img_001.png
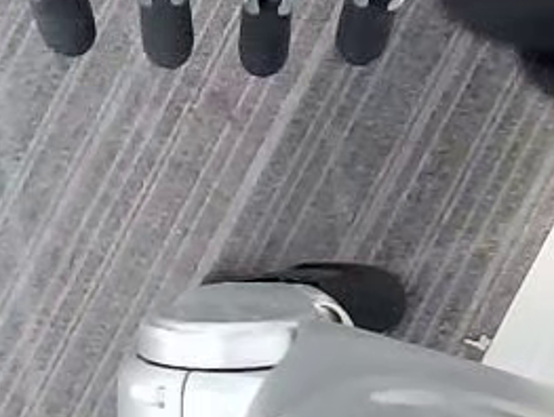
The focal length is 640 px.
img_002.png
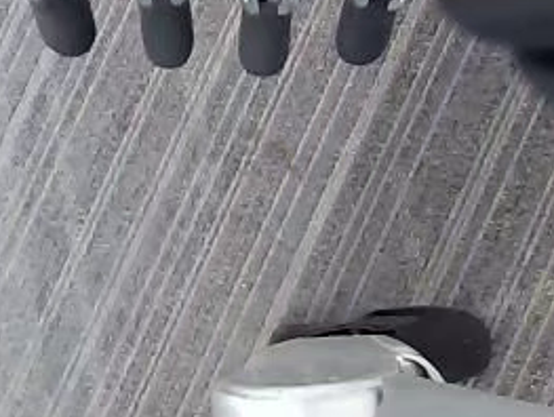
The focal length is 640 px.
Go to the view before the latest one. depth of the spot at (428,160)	58.7 cm.
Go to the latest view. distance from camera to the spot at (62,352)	61.9 cm.
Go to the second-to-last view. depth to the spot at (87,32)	17.7 cm.
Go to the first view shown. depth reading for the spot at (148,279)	60.8 cm.
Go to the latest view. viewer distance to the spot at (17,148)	60.7 cm.
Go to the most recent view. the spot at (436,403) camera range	26.2 cm.
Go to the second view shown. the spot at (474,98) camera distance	56.2 cm.
